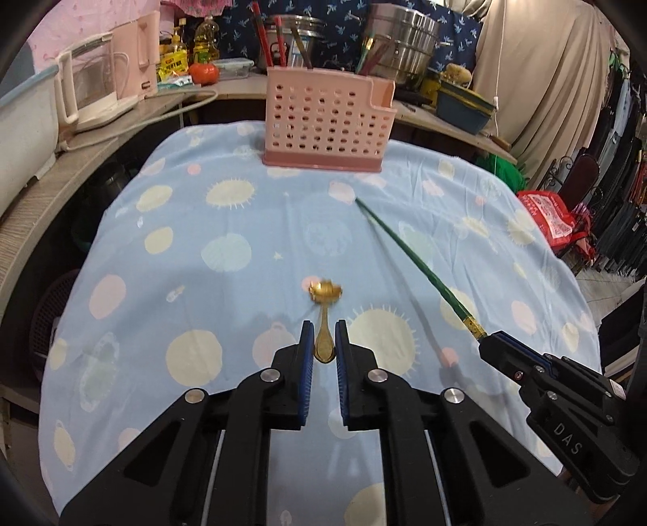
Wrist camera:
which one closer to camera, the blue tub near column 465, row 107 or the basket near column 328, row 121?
the basket
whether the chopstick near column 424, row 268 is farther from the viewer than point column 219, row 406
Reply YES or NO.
YES
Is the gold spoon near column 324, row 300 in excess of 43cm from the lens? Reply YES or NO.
NO
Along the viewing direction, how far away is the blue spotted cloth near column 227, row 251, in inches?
8.9in
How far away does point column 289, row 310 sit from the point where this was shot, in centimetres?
19.9cm
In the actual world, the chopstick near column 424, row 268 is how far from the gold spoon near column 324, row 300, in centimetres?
10.6cm
